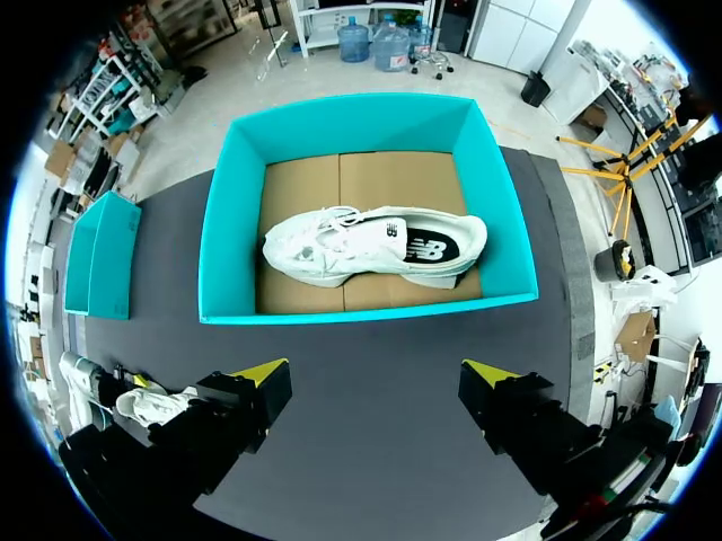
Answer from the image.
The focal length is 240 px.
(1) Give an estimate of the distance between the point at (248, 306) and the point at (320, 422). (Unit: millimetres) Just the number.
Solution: 212
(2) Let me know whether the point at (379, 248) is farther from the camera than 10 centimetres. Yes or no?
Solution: yes
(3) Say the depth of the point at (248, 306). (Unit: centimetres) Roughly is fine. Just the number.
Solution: 32
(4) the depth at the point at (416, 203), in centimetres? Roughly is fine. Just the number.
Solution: 37
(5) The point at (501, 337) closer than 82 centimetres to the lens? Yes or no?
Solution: yes
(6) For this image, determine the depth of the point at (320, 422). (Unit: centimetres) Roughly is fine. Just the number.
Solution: 32
